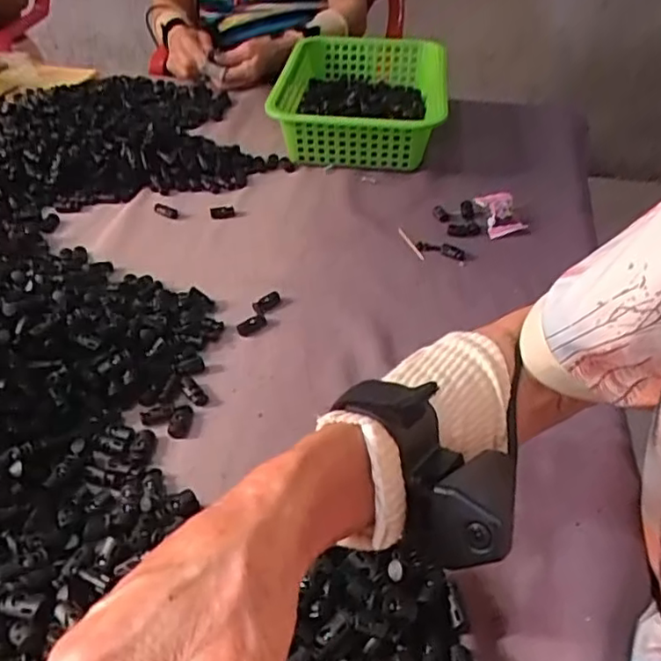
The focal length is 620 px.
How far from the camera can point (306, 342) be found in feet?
1.869

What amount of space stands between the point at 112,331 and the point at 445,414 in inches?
12.77

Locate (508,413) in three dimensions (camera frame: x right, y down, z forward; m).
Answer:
(0.094, 0.044, 0.329)

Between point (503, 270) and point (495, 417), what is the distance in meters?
0.361

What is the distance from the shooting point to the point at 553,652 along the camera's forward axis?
0.361 m

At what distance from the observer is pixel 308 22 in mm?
1110

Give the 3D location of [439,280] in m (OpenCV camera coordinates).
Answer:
(0.112, -0.051, 0.637)

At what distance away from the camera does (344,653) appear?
34.8 cm

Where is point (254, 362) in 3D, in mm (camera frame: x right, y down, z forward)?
(-67, 28, 548)

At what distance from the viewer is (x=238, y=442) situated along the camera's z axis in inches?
18.98

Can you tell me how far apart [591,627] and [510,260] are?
392 mm

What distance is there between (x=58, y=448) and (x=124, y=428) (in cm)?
4.9

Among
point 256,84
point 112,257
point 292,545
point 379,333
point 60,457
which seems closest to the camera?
point 292,545

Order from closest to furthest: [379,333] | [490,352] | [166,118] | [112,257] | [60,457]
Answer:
[490,352] → [60,457] → [379,333] → [112,257] → [166,118]

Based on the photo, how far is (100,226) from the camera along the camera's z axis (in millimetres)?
703

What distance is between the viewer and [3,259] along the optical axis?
57.1 centimetres

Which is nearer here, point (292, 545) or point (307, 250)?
point (292, 545)

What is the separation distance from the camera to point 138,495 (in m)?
0.430

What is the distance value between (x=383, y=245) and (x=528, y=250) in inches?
6.17

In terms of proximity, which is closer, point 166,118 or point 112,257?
point 112,257

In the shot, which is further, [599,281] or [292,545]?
[599,281]

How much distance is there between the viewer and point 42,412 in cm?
46.4

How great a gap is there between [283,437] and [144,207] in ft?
1.214
